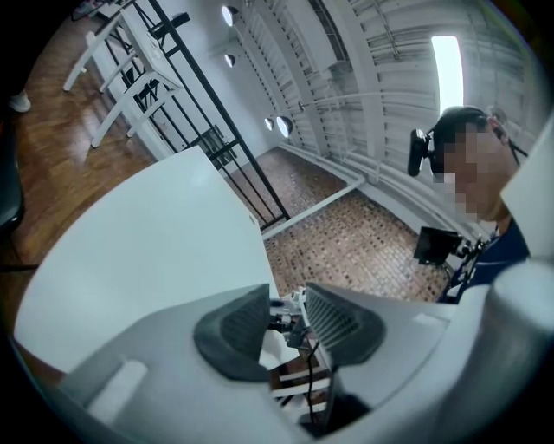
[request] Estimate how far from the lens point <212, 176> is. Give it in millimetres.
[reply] Close to 539 millimetres.
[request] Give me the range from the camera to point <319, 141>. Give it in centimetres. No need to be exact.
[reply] Around 297 centimetres.
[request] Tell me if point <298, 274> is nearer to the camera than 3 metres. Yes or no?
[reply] Yes
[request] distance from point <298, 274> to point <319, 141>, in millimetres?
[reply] My estimate is 3126 millimetres.
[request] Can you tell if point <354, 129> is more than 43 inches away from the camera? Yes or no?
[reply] Yes
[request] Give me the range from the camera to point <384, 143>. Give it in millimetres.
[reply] Its depth is about 1530 millimetres.
